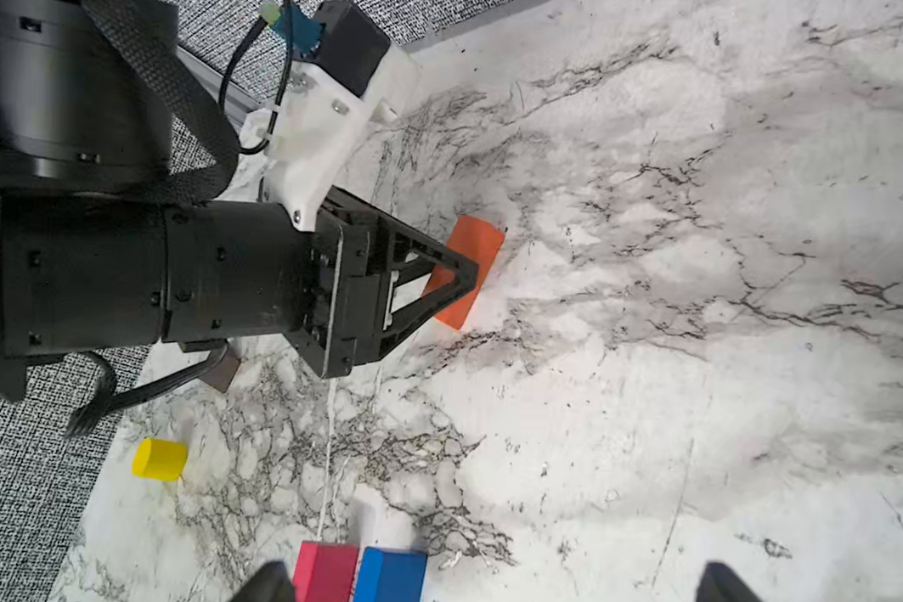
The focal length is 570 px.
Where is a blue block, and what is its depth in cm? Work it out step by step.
Location: (392, 569)
Opposite edges: (357, 582), (420, 594)
Size in the image = √((420 − 357)² + (594 − 582)²) = 64 px
True size ≈ 3.2 cm
Distance from the camera = focal length × true size ÷ size in the image = 570 × 3.2 ÷ 64 = 28.5 cm
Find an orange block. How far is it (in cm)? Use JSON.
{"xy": [476, 239], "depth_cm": 34.0}
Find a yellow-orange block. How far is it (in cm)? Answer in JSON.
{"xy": [159, 458], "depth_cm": 47.4}
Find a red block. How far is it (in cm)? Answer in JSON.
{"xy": [324, 576], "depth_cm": 30.1}
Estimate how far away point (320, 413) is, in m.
0.390
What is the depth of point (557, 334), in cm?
28.7
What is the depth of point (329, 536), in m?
0.340
